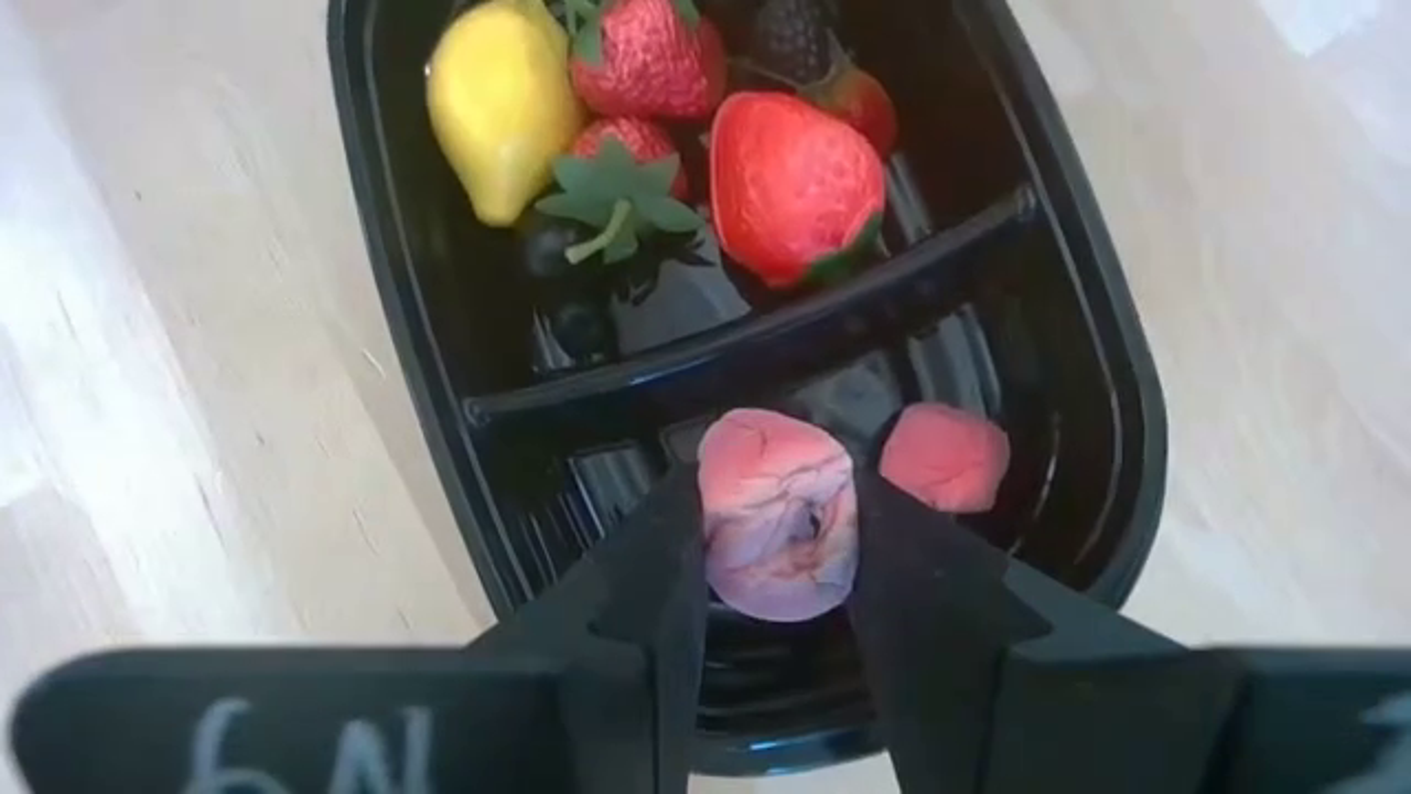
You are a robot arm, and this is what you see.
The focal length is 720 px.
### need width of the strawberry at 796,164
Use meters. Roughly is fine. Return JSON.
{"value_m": 0.04}

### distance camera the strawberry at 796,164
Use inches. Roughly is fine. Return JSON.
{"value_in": 7}

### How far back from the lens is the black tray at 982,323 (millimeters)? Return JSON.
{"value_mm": 188}

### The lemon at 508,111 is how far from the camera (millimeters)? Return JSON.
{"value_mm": 185}

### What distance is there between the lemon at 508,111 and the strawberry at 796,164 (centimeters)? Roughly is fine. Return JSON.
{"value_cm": 8}

